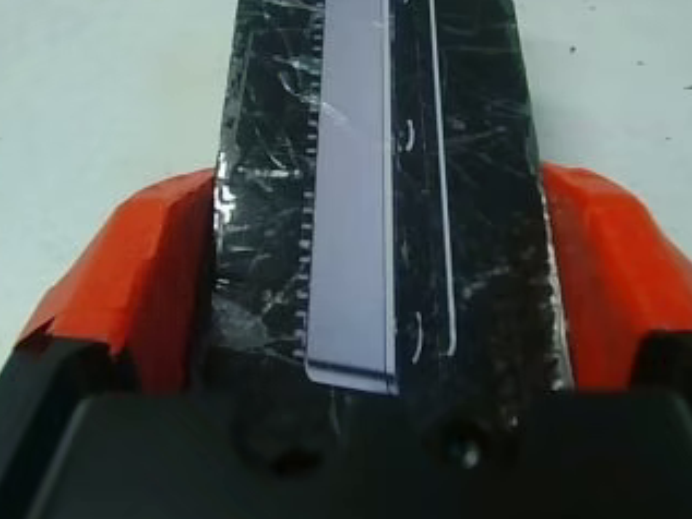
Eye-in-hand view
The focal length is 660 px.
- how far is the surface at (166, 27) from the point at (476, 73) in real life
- 10.1 centimetres
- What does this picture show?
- A robot gripper with orange-red fingers is around a shiny, dark, plastic-wrapped object with a pale stripe, above a white surface.
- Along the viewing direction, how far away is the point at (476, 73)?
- 13.2 centimetres
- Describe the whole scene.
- A close-up view looks past a dark gripper body at two orange-red fingers on either side of a glossy black item. The item has a pale grey-lilac band down its middle and reflections that look like clear plastic wrap. Behind it is a plain whitish surface with a few dark specks.
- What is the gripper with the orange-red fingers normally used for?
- Grasping and holding objects
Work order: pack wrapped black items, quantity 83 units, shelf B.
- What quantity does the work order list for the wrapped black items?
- The work order lists 83 units.
